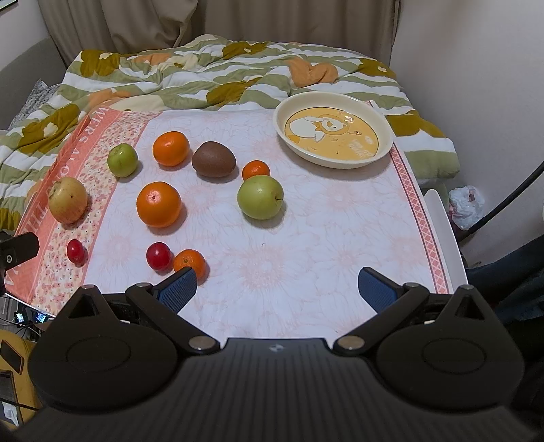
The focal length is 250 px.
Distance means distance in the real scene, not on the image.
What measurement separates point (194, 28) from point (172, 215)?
1.394m

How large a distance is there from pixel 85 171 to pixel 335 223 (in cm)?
43.7

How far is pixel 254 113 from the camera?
0.452m

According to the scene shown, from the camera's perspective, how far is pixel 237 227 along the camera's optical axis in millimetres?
311

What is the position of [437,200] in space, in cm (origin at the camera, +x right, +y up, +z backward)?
(22.2, 1.2, -29.5)

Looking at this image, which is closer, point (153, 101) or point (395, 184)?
point (395, 184)

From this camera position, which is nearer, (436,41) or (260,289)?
(260,289)

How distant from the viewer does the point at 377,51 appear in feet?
3.993

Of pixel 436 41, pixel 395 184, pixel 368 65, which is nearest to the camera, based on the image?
pixel 395 184

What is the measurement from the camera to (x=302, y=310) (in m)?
0.252

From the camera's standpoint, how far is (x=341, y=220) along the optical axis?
12.53 inches

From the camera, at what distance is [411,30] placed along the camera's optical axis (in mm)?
885

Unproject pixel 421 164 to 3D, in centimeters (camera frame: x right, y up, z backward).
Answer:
(36.9, 11.3, -55.7)

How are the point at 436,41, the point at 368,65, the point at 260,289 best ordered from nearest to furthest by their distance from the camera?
the point at 260,289 < the point at 436,41 < the point at 368,65

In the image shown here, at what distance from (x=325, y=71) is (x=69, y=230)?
0.989m

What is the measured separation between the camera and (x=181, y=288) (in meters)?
0.112

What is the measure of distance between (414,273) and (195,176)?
327 millimetres

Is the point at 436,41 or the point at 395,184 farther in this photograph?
the point at 436,41

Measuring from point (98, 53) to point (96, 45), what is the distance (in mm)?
409

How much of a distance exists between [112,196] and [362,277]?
37.0 cm

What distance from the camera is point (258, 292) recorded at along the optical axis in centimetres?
26.4

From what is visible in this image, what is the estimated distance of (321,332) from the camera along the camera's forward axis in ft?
0.779

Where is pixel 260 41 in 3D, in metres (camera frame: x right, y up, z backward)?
(-0.089, 1.001, -1.273)
